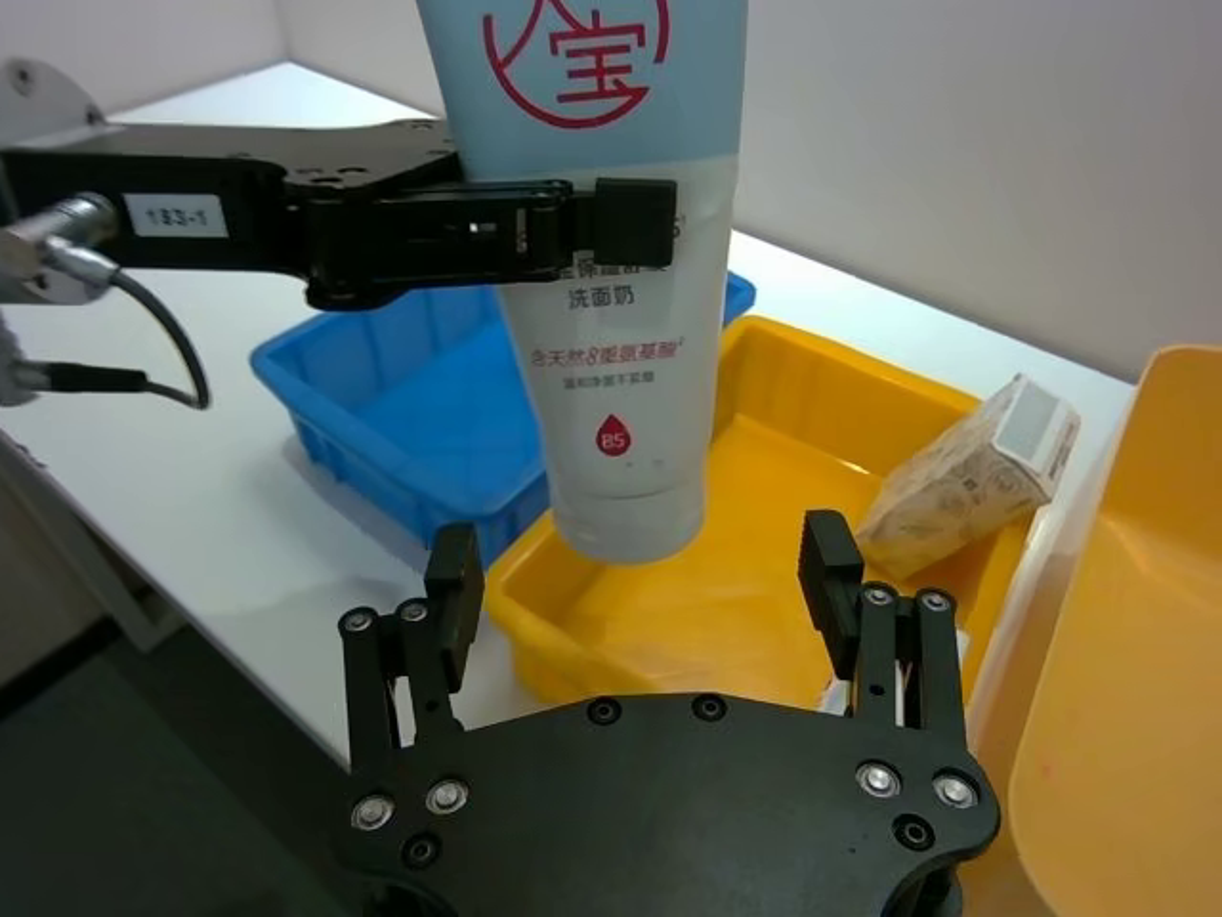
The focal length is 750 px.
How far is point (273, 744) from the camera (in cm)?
96.5
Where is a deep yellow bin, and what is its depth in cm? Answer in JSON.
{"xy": [816, 419], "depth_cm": 42.3}
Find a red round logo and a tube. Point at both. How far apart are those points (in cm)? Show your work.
Red round logo: pixel (604, 56), depth ≈ 13.8 cm
Tube: pixel (579, 90), depth ≈ 14.2 cm
Difference across the image ≈ 0.7 cm
Depth difference = 14.2 - 13.8 = 0.4 cm
Total distance = √(difference across the image² + depth difference²) = √(0.7² + 0.4²) = 0.8 cm
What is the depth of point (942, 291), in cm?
52.9
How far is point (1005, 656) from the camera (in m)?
0.341
